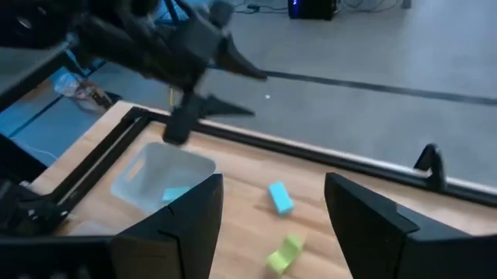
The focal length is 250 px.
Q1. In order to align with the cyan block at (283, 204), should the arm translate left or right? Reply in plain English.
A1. Compared with the jaws, the cyan block at (283, 204) is off to the right.

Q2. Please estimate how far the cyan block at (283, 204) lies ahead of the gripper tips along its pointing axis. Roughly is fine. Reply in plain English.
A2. In the pointing direction, the distance still to close between the jaws and the cyan block at (283, 204) is 0.31 metres.

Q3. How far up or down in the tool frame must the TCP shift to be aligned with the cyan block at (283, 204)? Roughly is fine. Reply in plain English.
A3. The up/down offset of the cyan block at (283, 204) from the tool axis, in the gripper's frame, is 0.23 metres down.

